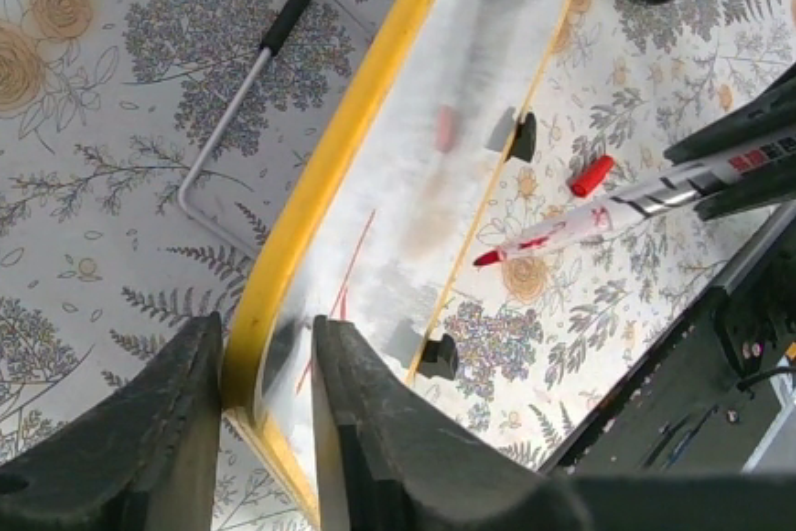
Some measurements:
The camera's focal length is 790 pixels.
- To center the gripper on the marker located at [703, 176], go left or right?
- For the marker located at [703, 176], it's right.
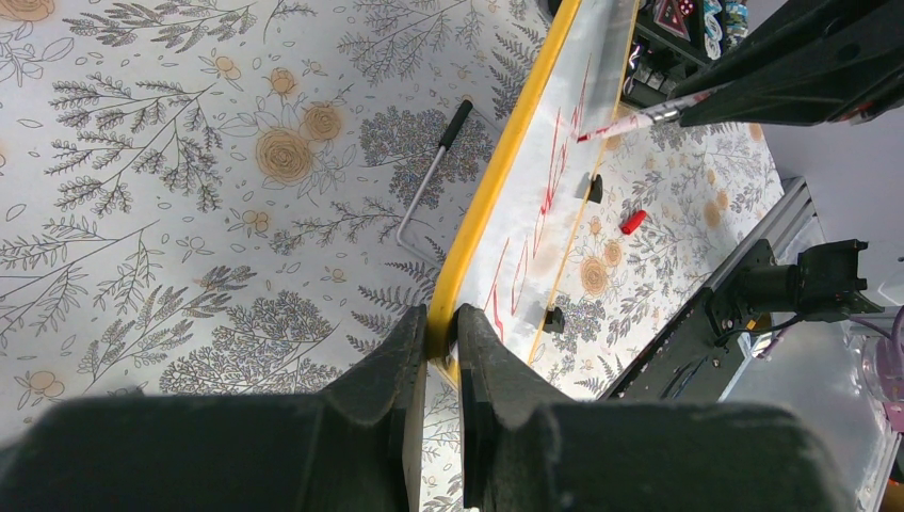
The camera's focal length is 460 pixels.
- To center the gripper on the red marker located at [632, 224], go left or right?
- For the red marker located at [632, 224], it's right.
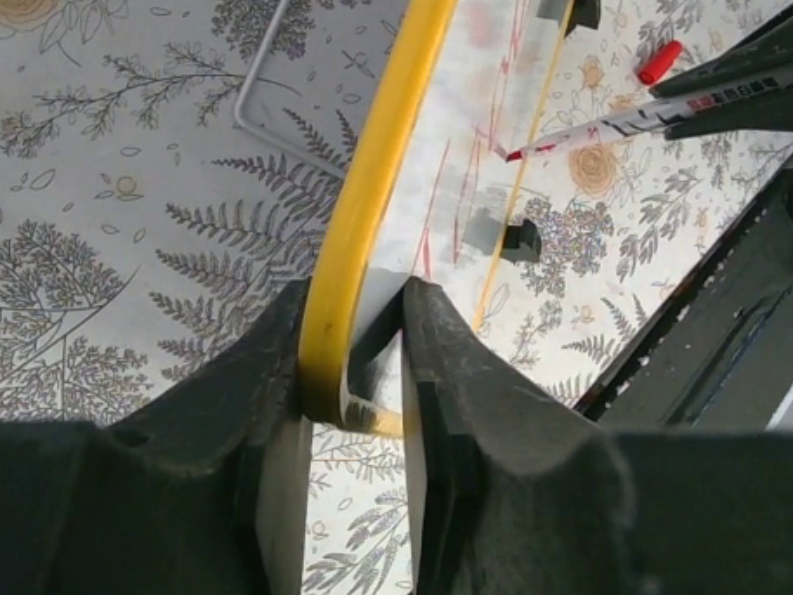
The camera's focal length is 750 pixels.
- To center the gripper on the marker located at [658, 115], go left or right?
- For the marker located at [658, 115], it's right.
